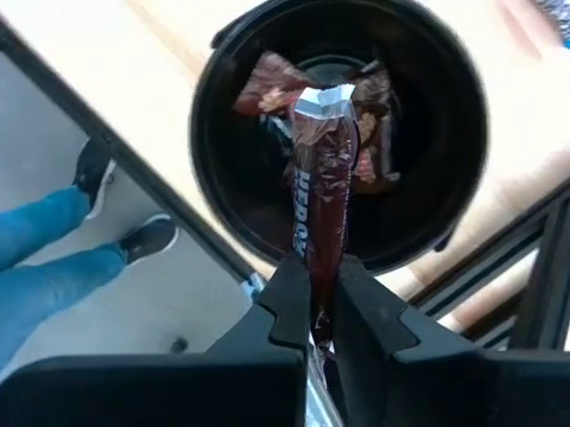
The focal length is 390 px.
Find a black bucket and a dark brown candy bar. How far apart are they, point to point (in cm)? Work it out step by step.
Black bucket: pixel (330, 34), depth ≈ 23.7 cm
Dark brown candy bar: pixel (277, 82), depth ≈ 22.4 cm
Difference in the image plane ≈ 4.7 cm
Depth difference = 23.7 - 22.4 = 1.3 cm
Total distance = √(difference in the image plane² + depth difference²) = √(4.7² + 1.3²) = 4.9 cm
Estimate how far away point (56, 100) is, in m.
0.310
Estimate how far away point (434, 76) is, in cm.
21.2
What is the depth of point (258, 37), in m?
0.193
